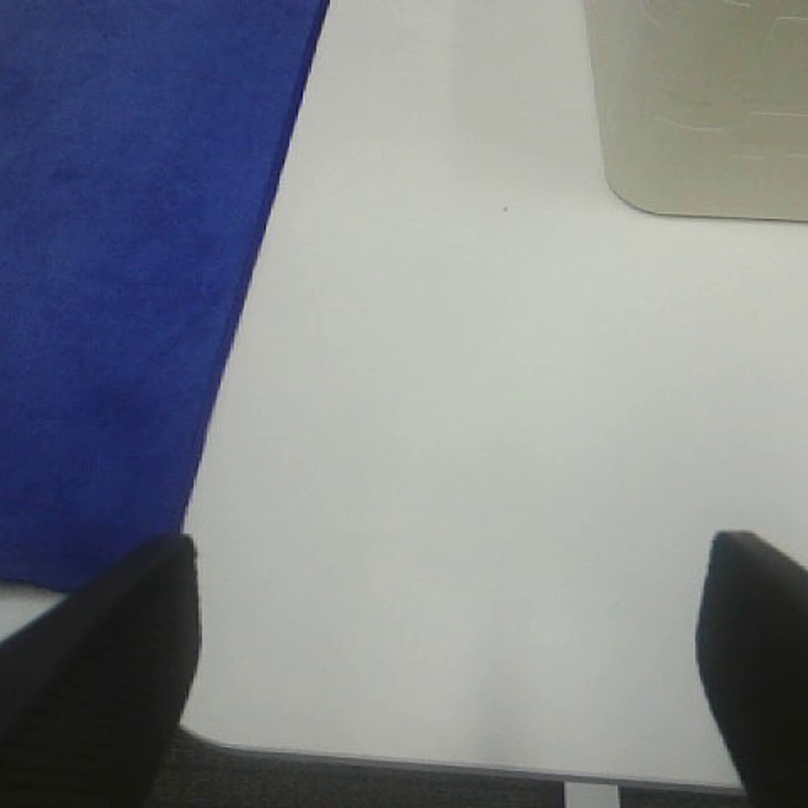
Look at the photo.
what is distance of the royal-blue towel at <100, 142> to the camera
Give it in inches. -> 17.8
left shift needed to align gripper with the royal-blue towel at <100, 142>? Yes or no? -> yes
